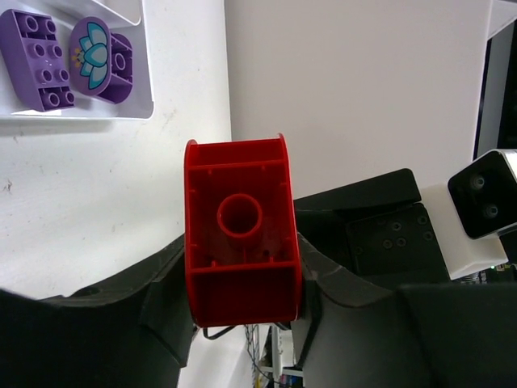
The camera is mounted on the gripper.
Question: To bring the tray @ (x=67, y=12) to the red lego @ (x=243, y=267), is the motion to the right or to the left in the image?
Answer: Right.

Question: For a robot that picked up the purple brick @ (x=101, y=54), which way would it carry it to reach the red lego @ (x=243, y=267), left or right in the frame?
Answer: Right.

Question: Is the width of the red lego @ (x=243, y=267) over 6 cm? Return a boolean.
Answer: False

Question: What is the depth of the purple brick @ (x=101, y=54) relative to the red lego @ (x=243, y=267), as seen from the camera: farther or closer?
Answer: Farther.

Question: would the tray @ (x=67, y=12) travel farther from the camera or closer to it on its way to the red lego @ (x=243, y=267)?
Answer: Closer.

